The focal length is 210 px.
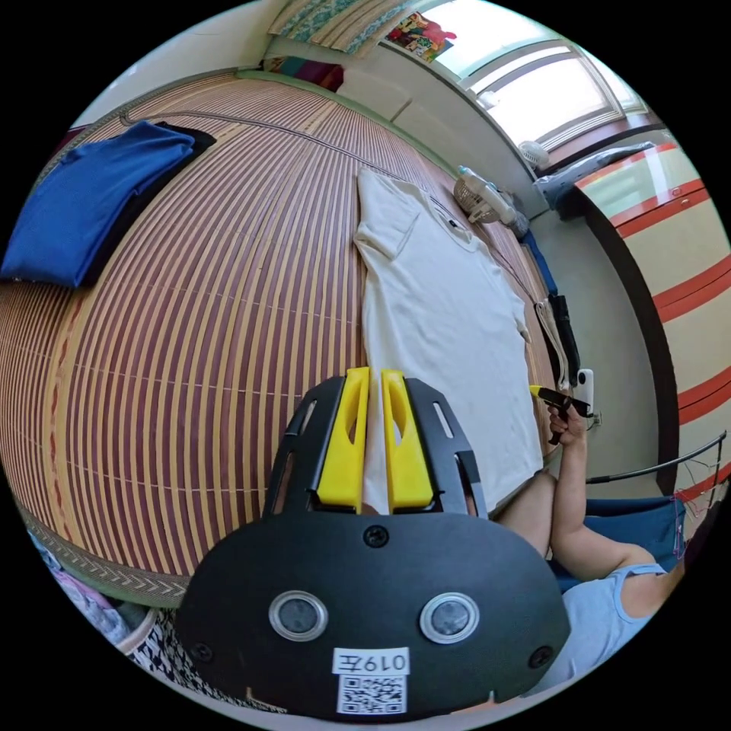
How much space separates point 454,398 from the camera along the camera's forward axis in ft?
1.35

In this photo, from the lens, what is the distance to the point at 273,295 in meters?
0.26

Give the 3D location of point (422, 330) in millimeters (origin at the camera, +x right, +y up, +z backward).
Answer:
(103, 79, -388)

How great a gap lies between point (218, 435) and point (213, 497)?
0.07 metres

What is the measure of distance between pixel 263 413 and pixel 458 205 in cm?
136.1

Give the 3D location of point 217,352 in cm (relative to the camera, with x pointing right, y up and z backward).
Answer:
(-17.2, 2.3, -20.9)

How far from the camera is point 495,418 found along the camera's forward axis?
1.683ft

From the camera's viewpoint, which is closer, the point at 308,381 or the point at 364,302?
the point at 308,381

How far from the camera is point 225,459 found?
0.19 m

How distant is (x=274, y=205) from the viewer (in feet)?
0.95

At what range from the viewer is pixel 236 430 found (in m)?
0.21

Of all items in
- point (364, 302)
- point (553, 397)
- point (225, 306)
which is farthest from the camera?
point (553, 397)

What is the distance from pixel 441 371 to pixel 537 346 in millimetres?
950

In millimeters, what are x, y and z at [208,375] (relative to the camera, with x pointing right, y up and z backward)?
(-177, -3, -199)

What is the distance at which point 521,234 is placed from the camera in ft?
5.58

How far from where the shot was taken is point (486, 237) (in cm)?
101.1

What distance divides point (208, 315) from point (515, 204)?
2.93 meters

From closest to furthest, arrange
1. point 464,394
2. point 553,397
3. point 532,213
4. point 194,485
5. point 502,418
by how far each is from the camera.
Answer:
point 194,485 → point 464,394 → point 502,418 → point 553,397 → point 532,213

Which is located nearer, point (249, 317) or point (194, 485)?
point (194, 485)

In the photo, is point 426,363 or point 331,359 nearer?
point 331,359

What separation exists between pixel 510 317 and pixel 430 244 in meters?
0.49

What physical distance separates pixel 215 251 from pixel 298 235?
13.7cm

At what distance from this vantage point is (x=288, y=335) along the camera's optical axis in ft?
0.86
